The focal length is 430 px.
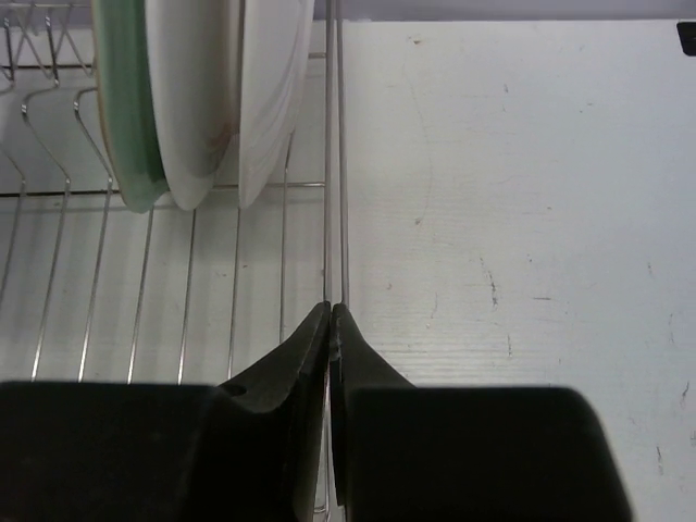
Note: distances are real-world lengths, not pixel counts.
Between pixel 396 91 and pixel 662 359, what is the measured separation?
0.857 feet

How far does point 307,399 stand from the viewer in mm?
69

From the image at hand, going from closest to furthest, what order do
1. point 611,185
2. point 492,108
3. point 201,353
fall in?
point 201,353 → point 611,185 → point 492,108

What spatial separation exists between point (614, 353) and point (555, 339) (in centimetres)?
3.7

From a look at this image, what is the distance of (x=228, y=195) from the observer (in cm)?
31.1

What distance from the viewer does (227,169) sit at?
0.315 metres

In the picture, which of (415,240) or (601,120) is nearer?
(415,240)

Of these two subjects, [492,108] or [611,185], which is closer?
[611,185]

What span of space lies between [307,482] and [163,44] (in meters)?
0.149

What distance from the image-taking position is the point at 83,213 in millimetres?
309

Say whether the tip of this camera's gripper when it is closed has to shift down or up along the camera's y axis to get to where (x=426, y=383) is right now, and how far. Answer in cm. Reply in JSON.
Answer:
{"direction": "down", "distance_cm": 5.6}

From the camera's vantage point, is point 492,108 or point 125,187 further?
point 492,108

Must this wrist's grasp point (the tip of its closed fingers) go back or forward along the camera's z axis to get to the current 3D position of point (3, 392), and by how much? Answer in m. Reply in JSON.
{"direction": "back", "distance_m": 0.115}

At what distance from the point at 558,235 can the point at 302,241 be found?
17.7cm

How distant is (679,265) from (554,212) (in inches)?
3.44

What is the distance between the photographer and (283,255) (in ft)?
0.969

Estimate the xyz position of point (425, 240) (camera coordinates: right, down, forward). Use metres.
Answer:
(0.053, -0.018, 0.294)

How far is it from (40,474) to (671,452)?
319mm

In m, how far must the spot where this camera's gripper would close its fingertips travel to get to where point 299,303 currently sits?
0.138

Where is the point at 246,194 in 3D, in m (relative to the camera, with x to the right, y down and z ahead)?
(-0.049, -0.035, 0.203)

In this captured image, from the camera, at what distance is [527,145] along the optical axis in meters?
0.313

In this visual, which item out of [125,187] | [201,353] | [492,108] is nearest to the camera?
[125,187]

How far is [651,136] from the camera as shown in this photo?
12.28 inches

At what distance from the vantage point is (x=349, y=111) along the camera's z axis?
1.075 feet

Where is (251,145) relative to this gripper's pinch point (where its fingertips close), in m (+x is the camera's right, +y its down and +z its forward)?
(-0.034, -0.068, 0.028)

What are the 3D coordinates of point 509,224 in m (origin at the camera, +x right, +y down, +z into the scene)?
(0.112, -0.030, 0.295)

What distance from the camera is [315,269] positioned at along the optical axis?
0.292 metres
